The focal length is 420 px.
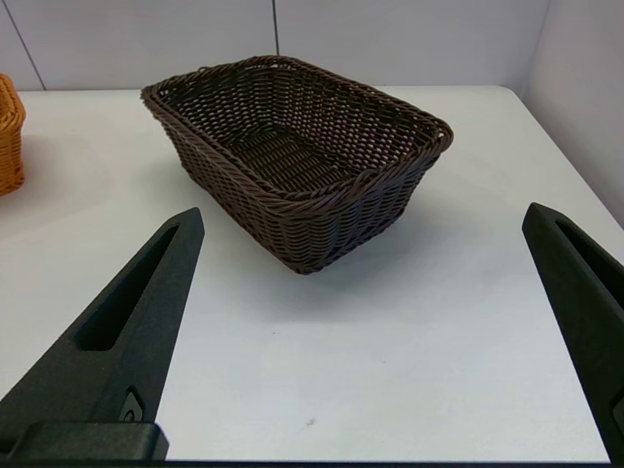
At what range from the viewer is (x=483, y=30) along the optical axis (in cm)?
63.0

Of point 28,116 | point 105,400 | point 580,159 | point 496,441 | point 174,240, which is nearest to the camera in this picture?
point 105,400

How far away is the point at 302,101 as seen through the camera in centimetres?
52.4

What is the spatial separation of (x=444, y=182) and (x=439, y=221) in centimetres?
7.7

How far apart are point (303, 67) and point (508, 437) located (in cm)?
43.4

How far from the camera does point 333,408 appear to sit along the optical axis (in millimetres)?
287

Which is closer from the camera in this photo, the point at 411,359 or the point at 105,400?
the point at 105,400

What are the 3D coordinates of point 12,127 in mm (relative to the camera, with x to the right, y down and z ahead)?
(-331, -118, 470)

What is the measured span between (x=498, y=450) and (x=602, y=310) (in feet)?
0.721

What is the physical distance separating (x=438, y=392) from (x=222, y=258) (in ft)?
0.750

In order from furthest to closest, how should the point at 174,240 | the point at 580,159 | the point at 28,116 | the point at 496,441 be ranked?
1. the point at 28,116
2. the point at 580,159
3. the point at 496,441
4. the point at 174,240

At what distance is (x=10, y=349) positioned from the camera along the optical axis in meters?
0.338

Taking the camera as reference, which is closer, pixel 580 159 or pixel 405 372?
pixel 405 372

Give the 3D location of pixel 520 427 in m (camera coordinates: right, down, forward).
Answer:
(0.137, 0.127, 0.270)

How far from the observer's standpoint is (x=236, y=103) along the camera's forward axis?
21.13 inches

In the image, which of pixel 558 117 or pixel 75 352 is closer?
pixel 75 352

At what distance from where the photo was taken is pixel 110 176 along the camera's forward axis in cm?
53.6

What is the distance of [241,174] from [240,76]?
9.53 inches

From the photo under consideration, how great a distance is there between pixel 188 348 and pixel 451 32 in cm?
59.2

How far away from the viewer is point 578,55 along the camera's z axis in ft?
1.736

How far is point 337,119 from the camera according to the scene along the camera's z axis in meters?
0.482

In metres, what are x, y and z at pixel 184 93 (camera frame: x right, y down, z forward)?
(-0.147, -0.163, 0.491)

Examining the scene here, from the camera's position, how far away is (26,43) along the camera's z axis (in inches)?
27.35
